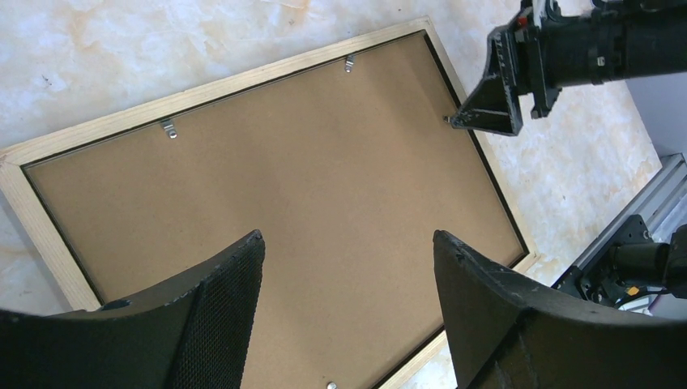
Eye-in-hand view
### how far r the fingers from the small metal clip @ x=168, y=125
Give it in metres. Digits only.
0.233

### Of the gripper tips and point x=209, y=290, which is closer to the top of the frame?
the gripper tips

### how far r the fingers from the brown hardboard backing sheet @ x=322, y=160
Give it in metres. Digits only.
0.218

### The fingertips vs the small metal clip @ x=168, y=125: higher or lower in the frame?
lower

